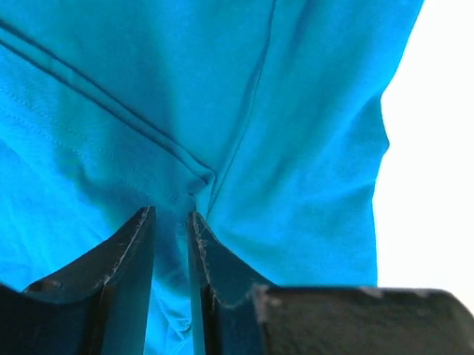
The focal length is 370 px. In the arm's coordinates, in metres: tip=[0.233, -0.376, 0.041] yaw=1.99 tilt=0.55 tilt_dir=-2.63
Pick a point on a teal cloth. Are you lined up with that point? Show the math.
Teal cloth: at (73, 89)
Where the gripper would land: (173, 204)
Error right in the image ≈ -0.042 m
Error up in the image ≈ 0.049 m
Image right, in the arm's axes = (cos(yaw), sin(yaw)) = (cos(1.99), sin(1.99)) = (-0.407, 0.913)
Image up, in the arm's axes = (-sin(yaw), cos(yaw)) = (-0.913, -0.407)
Move = error right × image right + error up × image up = -0.042 × (-0.407, 0.913) + 0.049 × (-0.913, -0.407) = (-0.028, -0.058) m
Goal = tip + move = (0.233, -0.376) + (-0.028, -0.058) = (0.205, -0.434) m
Length of the move = √((-0.028)² + (-0.058)²) = 0.064 m
Lined up (within 0.02 m)? 0.064 ≥ 0.02, so no
